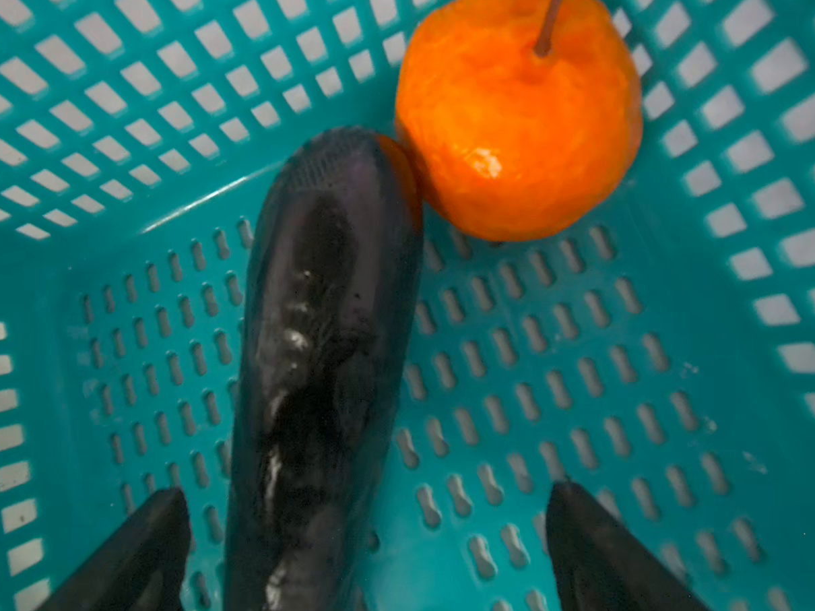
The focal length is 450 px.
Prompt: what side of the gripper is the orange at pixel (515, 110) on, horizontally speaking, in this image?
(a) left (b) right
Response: (b)

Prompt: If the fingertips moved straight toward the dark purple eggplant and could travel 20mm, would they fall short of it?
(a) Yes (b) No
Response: (a)

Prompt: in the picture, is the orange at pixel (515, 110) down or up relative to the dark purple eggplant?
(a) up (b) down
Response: (a)

